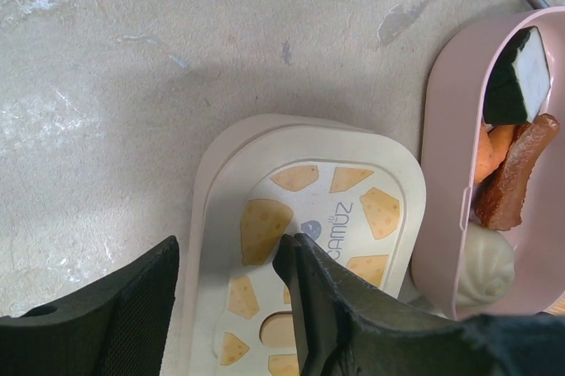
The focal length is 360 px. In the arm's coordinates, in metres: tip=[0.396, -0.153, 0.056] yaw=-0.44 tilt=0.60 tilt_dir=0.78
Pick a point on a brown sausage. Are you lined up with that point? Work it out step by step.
Brown sausage: pixel (516, 178)
Spot straight below the gripper: (237, 238)
Offset right in the picture ≈ 0.173 m
Offset up in the picture ≈ 0.011 m
Picture right, in the arm's axes = (cos(yaw), sin(yaw)) = (cos(-0.44), sin(-0.44)) = (0.905, -0.426)
Picture up, in the arm's axes = (-sin(yaw), cos(yaw)) = (0.426, 0.905)
Move = offset right × picture right + offset up × picture up = 0.173 × (0.905, -0.426) + 0.011 × (0.426, 0.905) = (0.161, -0.064) m
Goal = tip + move = (0.396, -0.153) + (0.161, -0.064) = (0.557, -0.217) m
Distance to move = √(0.161² + (-0.064)²) = 0.173 m
Lined up (within 0.02 m)? 0.173 ≥ 0.02, so no
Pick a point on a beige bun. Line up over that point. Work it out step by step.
Beige bun: pixel (489, 264)
Spot straight below the gripper: (237, 238)
Offset right in the picture ≈ 0.154 m
Offset up in the picture ≈ -0.039 m
Picture right, in the arm's axes = (cos(yaw), sin(yaw)) = (cos(-0.44), sin(-0.44)) = (0.905, -0.426)
Picture up, in the arm's axes = (-sin(yaw), cos(yaw)) = (0.426, 0.905)
Move = offset right × picture right + offset up × picture up = 0.154 × (0.905, -0.426) + (-0.039) × (0.426, 0.905) = (0.123, -0.101) m
Goal = tip + move = (0.396, -0.153) + (0.123, -0.101) = (0.519, -0.254) m
Distance to move = √(0.123² + (-0.101)²) = 0.159 m
Lined up already (within 0.02 m)? 0.159 ≥ 0.02, so no
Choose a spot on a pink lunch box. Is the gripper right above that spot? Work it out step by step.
Pink lunch box: pixel (563, 145)
Spot straight below the gripper: (237, 238)
Offset right in the picture ≈ 0.212 m
Offset up in the picture ≈ 0.029 m
Picture right, in the arm's axes = (cos(yaw), sin(yaw)) = (cos(-0.44), sin(-0.44)) = (0.905, -0.426)
Picture up, in the arm's axes = (-sin(yaw), cos(yaw)) = (0.426, 0.905)
Move = offset right × picture right + offset up × picture up = 0.212 × (0.905, -0.426) + 0.029 × (0.426, 0.905) = (0.204, -0.064) m
Goal = tip + move = (0.396, -0.153) + (0.204, -0.064) = (0.600, -0.217) m
Distance to move = √(0.204² + (-0.064)²) = 0.214 m
Lined up (within 0.02 m)? 0.214 ≥ 0.02, so no
